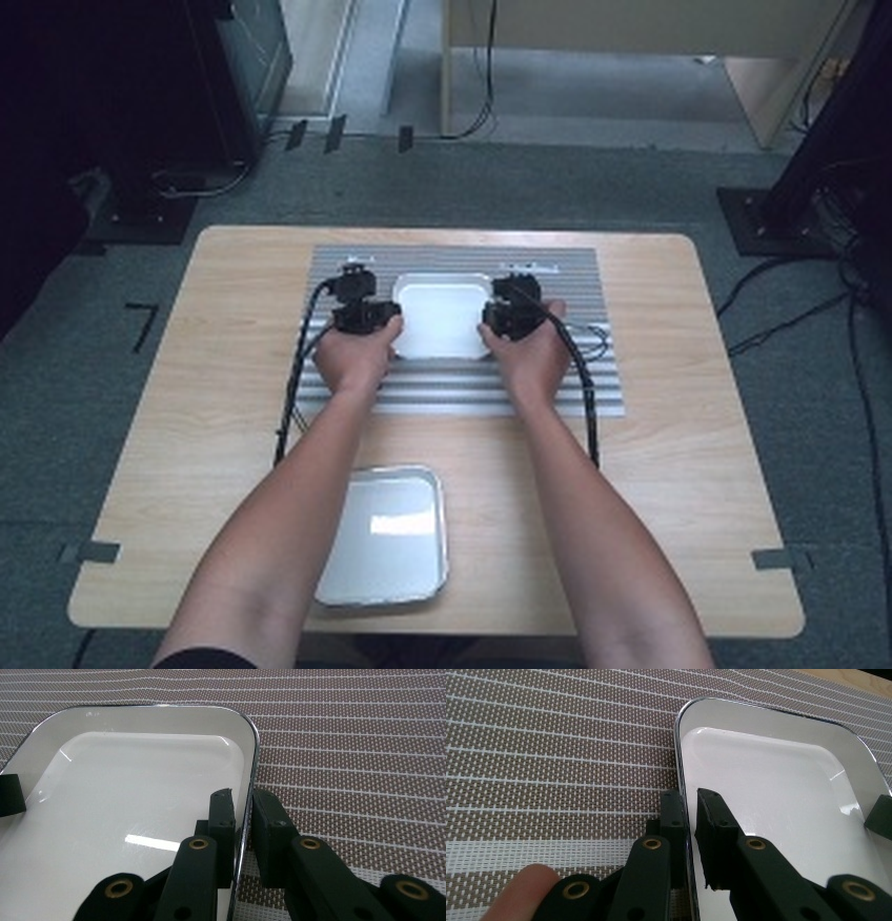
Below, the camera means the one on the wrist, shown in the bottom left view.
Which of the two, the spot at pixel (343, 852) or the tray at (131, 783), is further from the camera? It would be the tray at (131, 783).
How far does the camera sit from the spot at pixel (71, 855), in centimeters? Roughly 11.3 cm from the viewpoint.
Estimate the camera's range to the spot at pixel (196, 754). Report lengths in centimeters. 13.9 cm.
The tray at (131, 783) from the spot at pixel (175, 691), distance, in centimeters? It's about 8.3 cm.
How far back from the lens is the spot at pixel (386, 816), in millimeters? The depth is 105 mm.
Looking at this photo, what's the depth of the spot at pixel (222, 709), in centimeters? It's roughly 12.8 cm from the lens.
